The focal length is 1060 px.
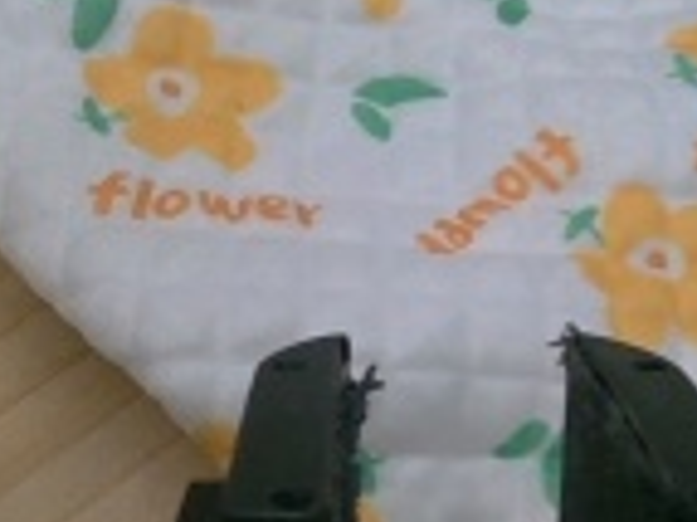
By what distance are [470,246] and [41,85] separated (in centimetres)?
6.7

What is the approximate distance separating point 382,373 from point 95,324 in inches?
1.57

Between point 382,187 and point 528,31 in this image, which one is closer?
point 382,187

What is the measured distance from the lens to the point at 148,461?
14.3 cm

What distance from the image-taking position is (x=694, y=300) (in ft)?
0.487

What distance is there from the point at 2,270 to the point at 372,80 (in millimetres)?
63

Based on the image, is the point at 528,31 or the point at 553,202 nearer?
the point at 553,202

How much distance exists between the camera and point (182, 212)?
0.148m

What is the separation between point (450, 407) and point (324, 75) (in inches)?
2.37

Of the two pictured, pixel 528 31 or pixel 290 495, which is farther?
pixel 528 31

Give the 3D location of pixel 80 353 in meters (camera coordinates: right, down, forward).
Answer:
(-0.039, 0.014, 0.153)

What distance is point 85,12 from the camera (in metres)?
0.163

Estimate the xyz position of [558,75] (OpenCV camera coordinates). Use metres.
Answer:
(0.033, -0.028, 0.167)

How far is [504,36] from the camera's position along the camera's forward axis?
0.565ft

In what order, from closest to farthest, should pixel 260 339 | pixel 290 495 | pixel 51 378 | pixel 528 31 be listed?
pixel 290 495 < pixel 260 339 < pixel 51 378 < pixel 528 31

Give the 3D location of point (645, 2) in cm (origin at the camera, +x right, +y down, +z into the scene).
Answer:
(5.0, -4.3, 18.3)

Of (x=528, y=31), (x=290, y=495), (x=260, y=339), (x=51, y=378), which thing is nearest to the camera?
(x=290, y=495)

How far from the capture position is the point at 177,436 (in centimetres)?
14.6

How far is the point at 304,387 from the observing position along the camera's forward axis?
0.091 meters

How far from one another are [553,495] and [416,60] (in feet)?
0.244

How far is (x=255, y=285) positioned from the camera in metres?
0.141

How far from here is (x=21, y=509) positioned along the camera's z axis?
139 mm
